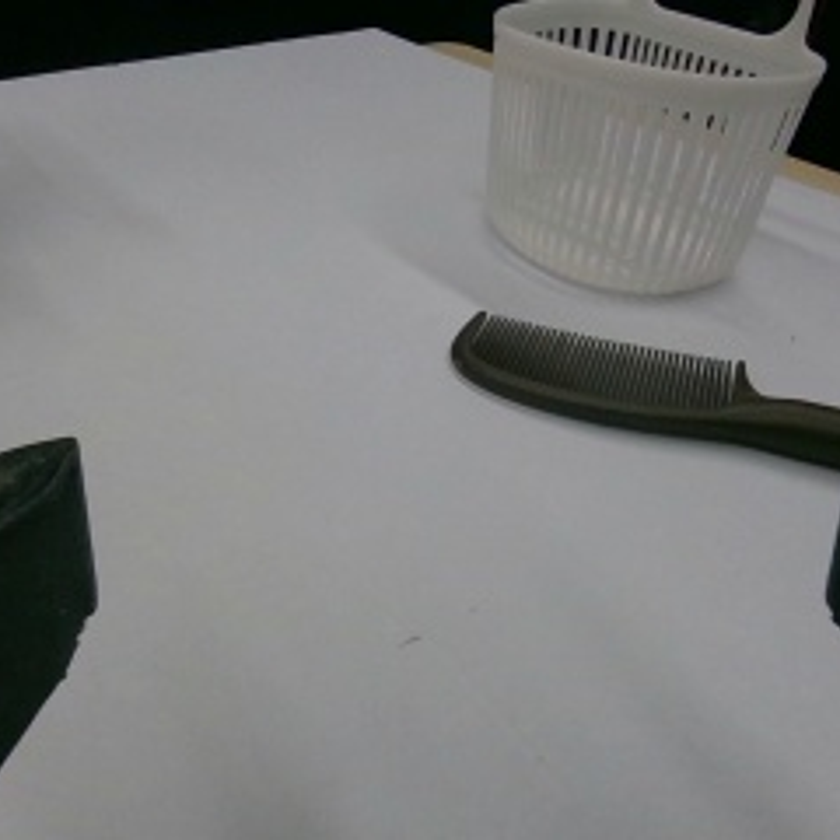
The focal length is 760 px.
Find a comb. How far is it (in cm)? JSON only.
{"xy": [600, 379], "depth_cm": 27.7}
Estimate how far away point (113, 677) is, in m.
0.184
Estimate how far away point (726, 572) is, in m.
0.216
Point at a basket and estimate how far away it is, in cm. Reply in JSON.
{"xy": [649, 99], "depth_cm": 27.5}
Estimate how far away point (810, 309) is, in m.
0.330
